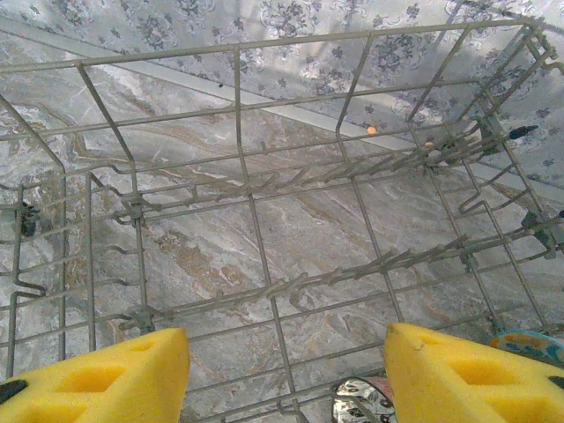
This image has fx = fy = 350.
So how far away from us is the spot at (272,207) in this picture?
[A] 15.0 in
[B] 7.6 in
[A] 15.0 in
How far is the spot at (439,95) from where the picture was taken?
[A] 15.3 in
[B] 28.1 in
[A] 15.3 in
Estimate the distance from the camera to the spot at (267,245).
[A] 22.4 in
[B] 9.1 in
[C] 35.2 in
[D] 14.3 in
[D] 14.3 in
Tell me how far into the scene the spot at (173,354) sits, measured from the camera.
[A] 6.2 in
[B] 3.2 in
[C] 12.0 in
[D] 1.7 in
[B] 3.2 in
